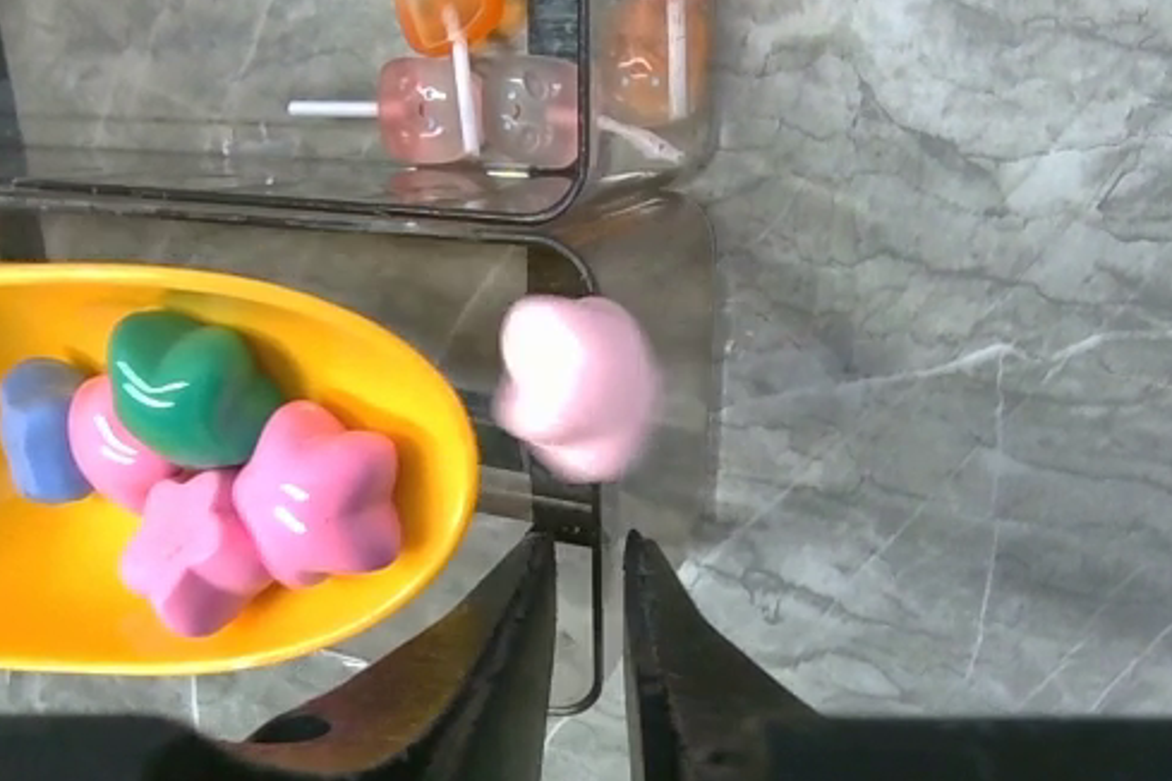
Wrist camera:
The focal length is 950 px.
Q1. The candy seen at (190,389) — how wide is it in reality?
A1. It measures about 0.8in.

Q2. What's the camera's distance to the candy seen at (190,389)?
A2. 4.7in.

